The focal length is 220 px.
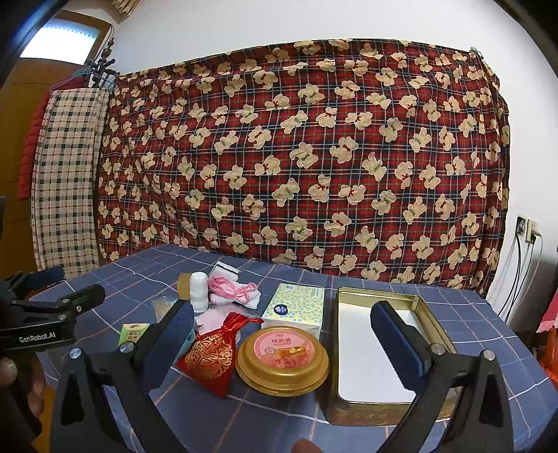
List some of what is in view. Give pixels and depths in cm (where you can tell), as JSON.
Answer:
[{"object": "open gold tin", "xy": [378, 352]}, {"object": "red-and-gold pouch", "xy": [211, 355], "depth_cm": 22.4}, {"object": "round gold tin", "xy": [283, 359], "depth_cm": 22.3}, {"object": "yellow-patterned tissue box", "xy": [296, 308], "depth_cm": 33.2}]

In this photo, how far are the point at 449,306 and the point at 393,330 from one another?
559 millimetres

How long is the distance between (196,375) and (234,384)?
51 mm

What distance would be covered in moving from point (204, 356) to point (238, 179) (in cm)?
49.7

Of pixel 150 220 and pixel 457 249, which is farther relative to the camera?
pixel 150 220

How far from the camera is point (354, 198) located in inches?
21.90

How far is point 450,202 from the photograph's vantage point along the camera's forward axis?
488 millimetres

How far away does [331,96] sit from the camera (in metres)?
0.510

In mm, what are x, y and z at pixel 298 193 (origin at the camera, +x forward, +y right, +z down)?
(580, 46, -128)

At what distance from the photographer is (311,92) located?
51.7cm

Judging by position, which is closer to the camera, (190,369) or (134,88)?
(190,369)

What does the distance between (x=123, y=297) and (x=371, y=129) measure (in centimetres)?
73.0

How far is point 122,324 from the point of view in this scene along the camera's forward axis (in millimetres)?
280

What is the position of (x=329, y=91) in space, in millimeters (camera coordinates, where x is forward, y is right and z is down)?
(507, 138, -435)

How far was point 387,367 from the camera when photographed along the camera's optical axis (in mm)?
254

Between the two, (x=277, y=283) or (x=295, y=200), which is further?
(x=295, y=200)

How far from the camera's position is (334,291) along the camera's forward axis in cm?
51.8

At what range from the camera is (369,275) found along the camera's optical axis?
0.610 metres
